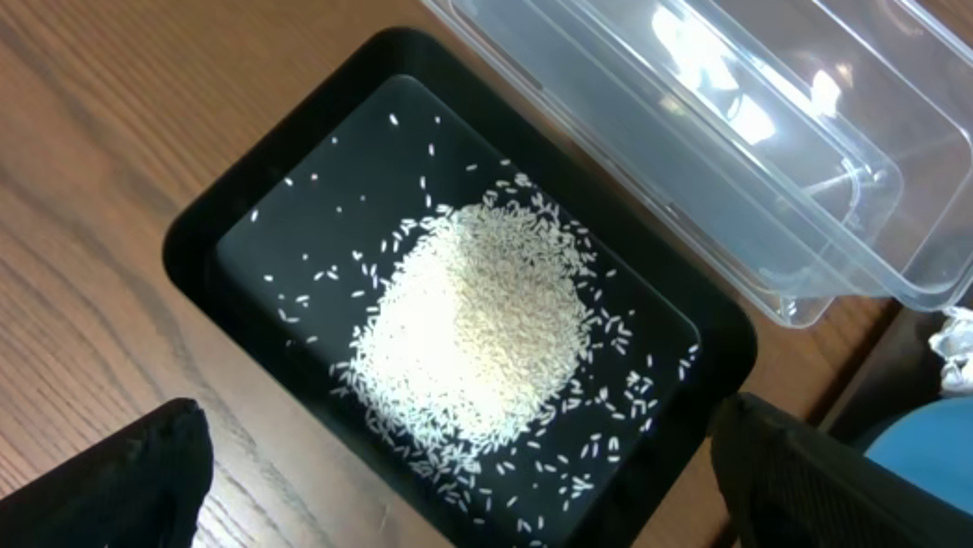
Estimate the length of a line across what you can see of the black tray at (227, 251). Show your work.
True size ~ 28.4 cm
Opposite edges: (274, 130), (665, 490)
Apparent size = sqrt((665 - 274)**2 + (490 - 130)**2) = 531 px
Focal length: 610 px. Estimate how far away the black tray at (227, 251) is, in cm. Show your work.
Depth = focal length * true size / apparent size = 610 * 28.4 / 531 = 32.6 cm
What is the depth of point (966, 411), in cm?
34.6
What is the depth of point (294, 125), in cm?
33.3
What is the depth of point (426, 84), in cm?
36.8
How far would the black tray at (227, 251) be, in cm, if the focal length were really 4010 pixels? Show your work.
Depth = focal length * true size / apparent size = 4010 * 28.4 / 531 = 214.5 cm
